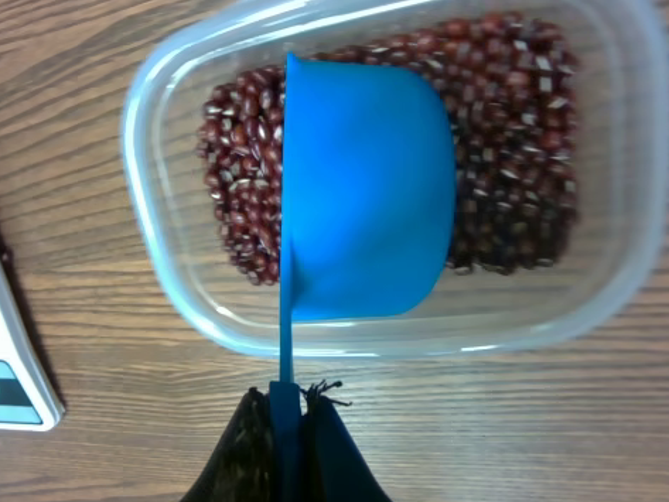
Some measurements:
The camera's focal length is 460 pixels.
Input: Which is nearer in depth, the spot at (238,103) or the spot at (180,477)? Return JSON.
Output: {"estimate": "spot at (238,103)"}
Input: If I'm looking through this camera, how far away is the spot at (260,321) (mm)? Return JSON.
Output: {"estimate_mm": 247}
Input: Is the spot at (268,246) nearer to the point the photo was taken from than the spot at (171,314)? Return JSON.
Output: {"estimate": true}
Input: I need the actual distance from the spot at (268,246) to the spot at (225,235), not the on-screen one. (in mm) Return JSON.
Output: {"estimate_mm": 19}
